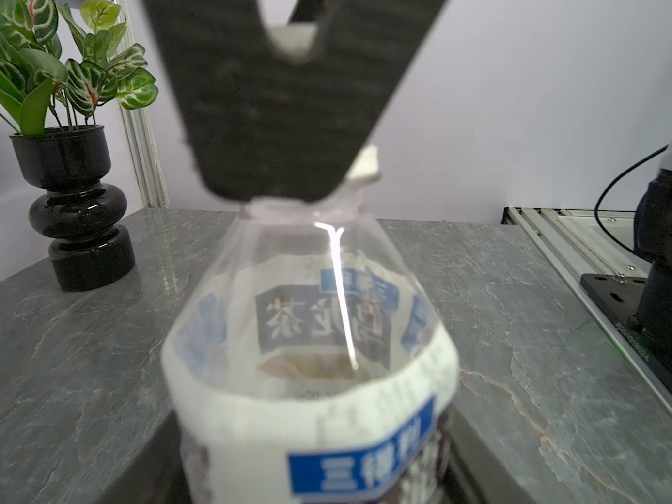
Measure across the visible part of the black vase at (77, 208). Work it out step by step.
True span ≈ 17.9 cm
Opposite edges: (59, 129), (95, 287)
Apparent span = √((95 − 59)² + (287 − 129)²) = 162 px
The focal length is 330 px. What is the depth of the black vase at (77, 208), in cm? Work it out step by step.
Distance = focal length × true span / apparent span = 330 × 17.9 / 162 = 36.5 cm
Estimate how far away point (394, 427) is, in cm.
5.4
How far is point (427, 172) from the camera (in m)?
0.587
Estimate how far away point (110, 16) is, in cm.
34.6
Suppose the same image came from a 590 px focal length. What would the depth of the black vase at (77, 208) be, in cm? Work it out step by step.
Distance = focal length × true span / apparent span = 590 × 17.9 / 162 = 65.2 cm
